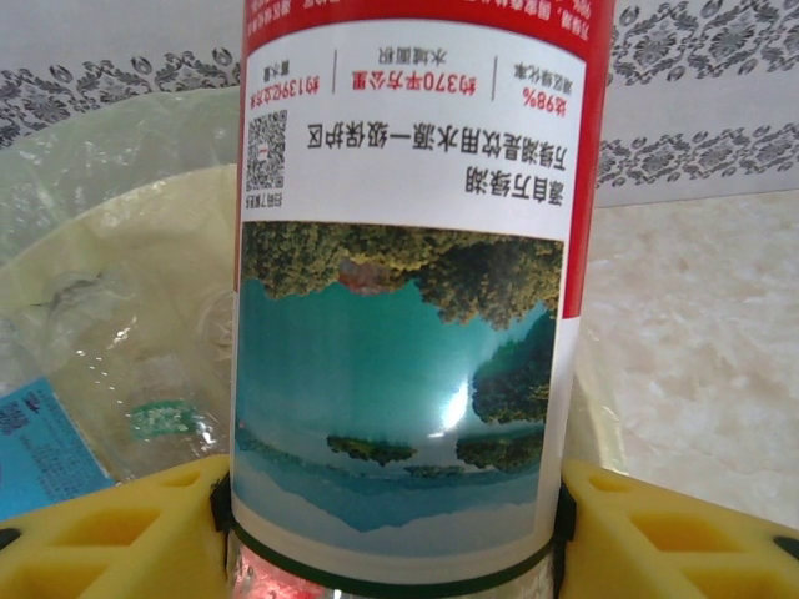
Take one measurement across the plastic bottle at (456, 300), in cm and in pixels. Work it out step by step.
Real size: about 5.2 cm
Endpoints: (240, 292), (580, 305)
Apparent size = sqrt((580 - 240)^2 + (305 - 292)^2) = 340 px
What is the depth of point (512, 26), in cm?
6.2
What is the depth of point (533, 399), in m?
0.070
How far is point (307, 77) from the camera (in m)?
0.065
